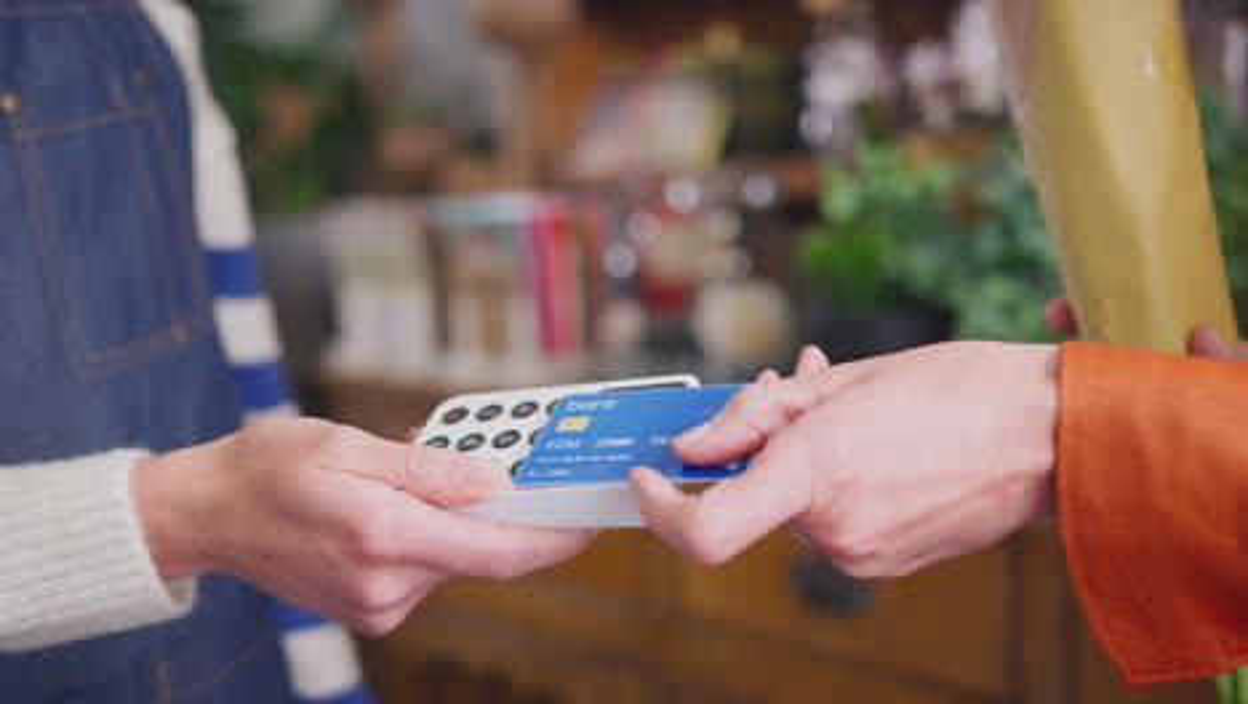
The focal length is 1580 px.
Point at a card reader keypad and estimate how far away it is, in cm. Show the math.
Location: (513, 417)
Edges: (417, 441), (692, 377)
Size in pixels = sqrt((692 - 417)^2 + (441 - 377)^2) = 282 px
Actual size: about 10.0 cm
Distance = focal length * actual size / size in pixels = 1580 * 10.0 / 282 = 56.0 cm
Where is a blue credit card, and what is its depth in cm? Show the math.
Location: (625, 438)
Edges: (516, 473), (740, 388)
Size in pixels = sqrt((740 - 516)^2 + (473 - 388)^2) = 240 px
Actual size: about 8.1 cm
Distance = focal length * actual size / size in pixels = 1580 * 8.1 / 240 = 53.3 cm
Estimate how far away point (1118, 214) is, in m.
0.591
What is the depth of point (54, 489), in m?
0.584
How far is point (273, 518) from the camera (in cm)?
55.5
